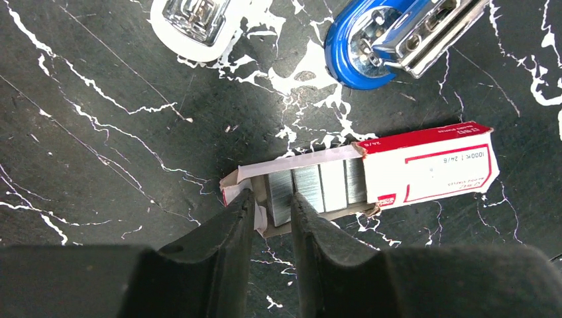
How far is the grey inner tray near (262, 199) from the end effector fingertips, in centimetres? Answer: About 1.1 cm.
